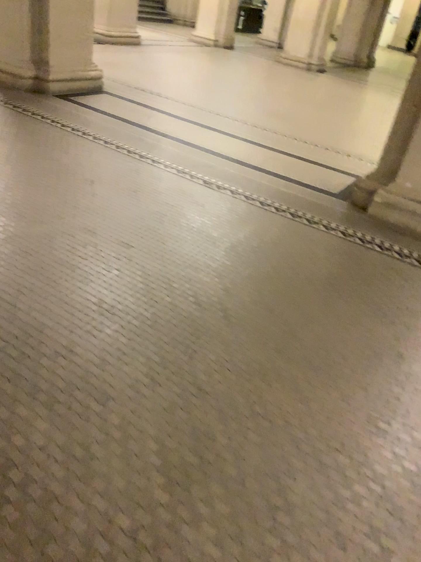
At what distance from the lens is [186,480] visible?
1345mm

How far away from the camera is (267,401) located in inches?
65.8

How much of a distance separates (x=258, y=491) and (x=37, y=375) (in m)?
0.82

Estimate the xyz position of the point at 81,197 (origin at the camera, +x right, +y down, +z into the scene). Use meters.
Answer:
(-0.79, -0.47, 2.86)

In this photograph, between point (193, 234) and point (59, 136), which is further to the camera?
point (59, 136)

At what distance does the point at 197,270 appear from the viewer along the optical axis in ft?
7.75

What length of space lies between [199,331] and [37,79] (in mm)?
4160

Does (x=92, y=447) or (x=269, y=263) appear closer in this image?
(x=92, y=447)

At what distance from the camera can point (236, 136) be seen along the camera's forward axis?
470 centimetres

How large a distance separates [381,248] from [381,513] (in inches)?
76.9

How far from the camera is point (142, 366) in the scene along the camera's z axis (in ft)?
5.63

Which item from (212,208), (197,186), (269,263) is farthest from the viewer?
(197,186)

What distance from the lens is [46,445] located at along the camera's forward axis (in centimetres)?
136

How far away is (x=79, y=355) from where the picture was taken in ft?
5.59

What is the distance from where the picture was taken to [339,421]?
165cm

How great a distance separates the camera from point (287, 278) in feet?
8.03

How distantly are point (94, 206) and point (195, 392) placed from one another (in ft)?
5.05

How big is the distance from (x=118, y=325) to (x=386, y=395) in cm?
109

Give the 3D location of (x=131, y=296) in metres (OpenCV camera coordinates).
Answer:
(-0.35, 0.10, 2.08)

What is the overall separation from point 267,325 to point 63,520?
116 centimetres

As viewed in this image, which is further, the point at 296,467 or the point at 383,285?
the point at 383,285

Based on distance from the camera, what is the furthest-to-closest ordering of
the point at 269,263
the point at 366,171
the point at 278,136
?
the point at 278,136 > the point at 366,171 > the point at 269,263

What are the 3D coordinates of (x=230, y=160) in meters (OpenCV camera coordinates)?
(0.18, -0.98, 3.99)
